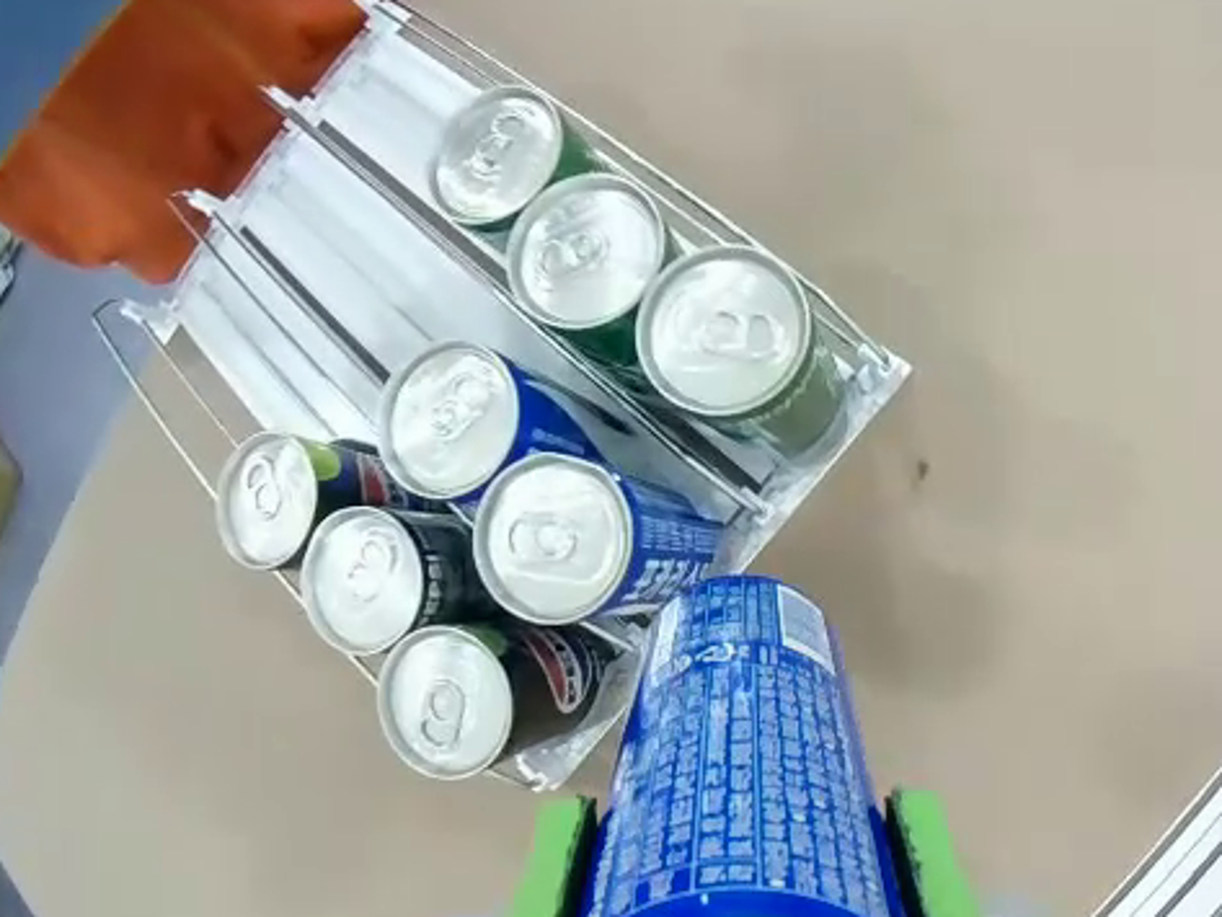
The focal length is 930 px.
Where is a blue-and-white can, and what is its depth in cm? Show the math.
Pixel: (463, 412)
Opposite edges: (455, 501), (524, 371)
Apparent span = sqrt((524 - 455)^2 + (501 - 371)^2) = 147 px
Real span ≈ 4.6 cm
Distance from the camera = focal length * real span / apparent span = 930 * 4.6 / 147 = 29.1 cm
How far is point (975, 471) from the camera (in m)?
0.392
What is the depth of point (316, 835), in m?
0.452
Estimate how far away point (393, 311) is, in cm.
44.2
